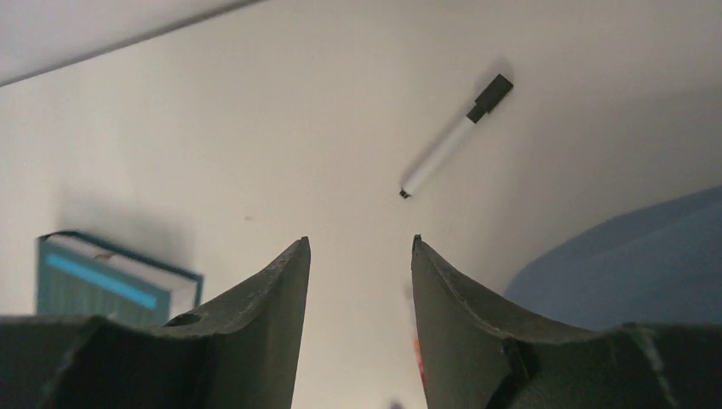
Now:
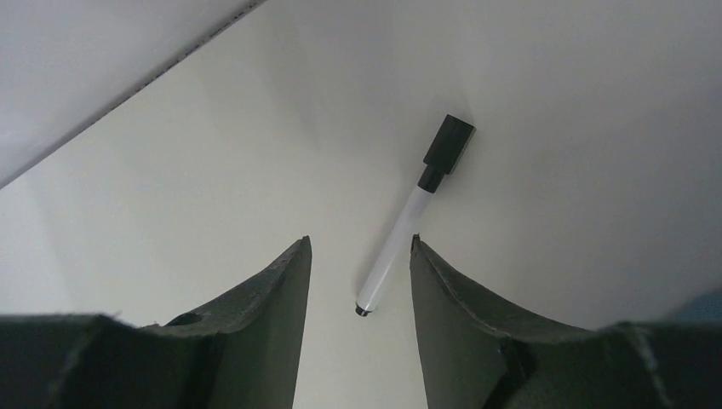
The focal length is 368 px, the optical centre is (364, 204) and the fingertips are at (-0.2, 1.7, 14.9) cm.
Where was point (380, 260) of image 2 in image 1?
[426, 161]
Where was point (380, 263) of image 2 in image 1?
[426, 163]
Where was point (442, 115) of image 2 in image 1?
[494, 73]
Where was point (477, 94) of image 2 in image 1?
[520, 65]
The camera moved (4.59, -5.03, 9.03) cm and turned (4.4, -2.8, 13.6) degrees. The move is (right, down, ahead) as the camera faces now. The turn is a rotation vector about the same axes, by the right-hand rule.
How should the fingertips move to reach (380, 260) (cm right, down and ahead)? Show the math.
In image 1: (426, 161)
Lens distortion: small
Corrected for the turn = (426, 161) rotated by (-4.4, 2.8, -13.6) degrees = (435, 173)
Disparity in y = 173 - 260 = -87 px
Pixels from centre = 173 - 204 = -31 px
Depth = (focal length × move down - pixels from centre × move ahead) / disparity = (368 × (-5.03) - (-31) × 9.03) / (-87) = (-1851.04 - (-279.93)) / (-87) = -1571.11 / (-87) = 18.1 cm
Right of the camera = (x - centre x) × depth / focal length = (380 - 364) × 18.1 / 368 = 0.8 cm
Down from the camera = (y - centre y) × depth / focal length = (260 - 204) × 18.1 / 368 = 2.8 cm
Offset = (right, down, depth) - fingertips = (0.8, 2.8, 18.1) - (-0.2, 1.7, 14.9) = (1.0, 1.1, 3.2) cm
Between the fingers? no
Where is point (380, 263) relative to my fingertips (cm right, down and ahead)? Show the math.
In image 1: (426, 163)
Lens distortion: small
Corrected for the turn = (426, 163) rotated by (-4.4, 2.8, -13.6) degrees = (436, 175)
Disparity in y = 175 - 263 = -88 px
Pixels from centre = 175 - 204 = -29 px
Depth = (focal length × move down - pixels from centre × move ahead) / disparity = (368 × (-5.03) - (-29) × 9.03) / (-88) = (-1851.04 - (-261.87)) / (-88) = -1589.17 / (-88) = 18.1 cm
Right of the camera = (x - centre x) × depth / focal length = (380 - 364) × 18.1 / 368 = 0.8 cm
Down from the camera = (y - centre y) × depth / focal length = (263 - 204) × 18.1 / 368 = 2.9 cm
Offset = (right, down, depth) - fingertips = (0.8, 2.9, 18.1) - (-0.2, 1.7, 14.9) = (1.0, 1.2, 3.2) cm
Between the fingers? no
